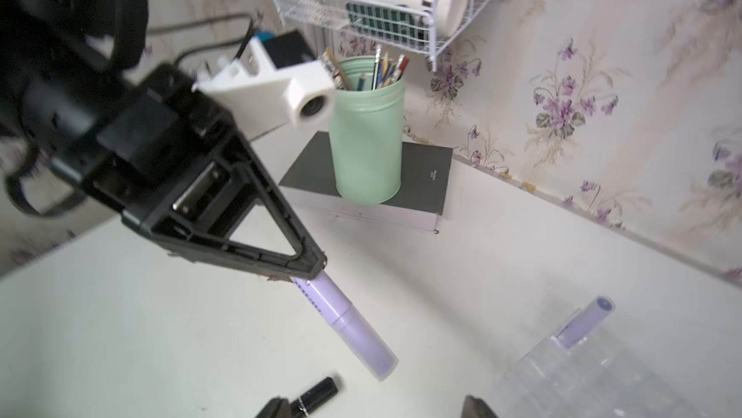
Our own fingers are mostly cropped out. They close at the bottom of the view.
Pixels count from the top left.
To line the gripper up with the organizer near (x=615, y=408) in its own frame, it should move 10.2 inches to the right and 7.5 inches down.
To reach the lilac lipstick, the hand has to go left.
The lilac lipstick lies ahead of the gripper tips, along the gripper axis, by 2.3 inches.
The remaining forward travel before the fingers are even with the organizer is 5.6 inches.
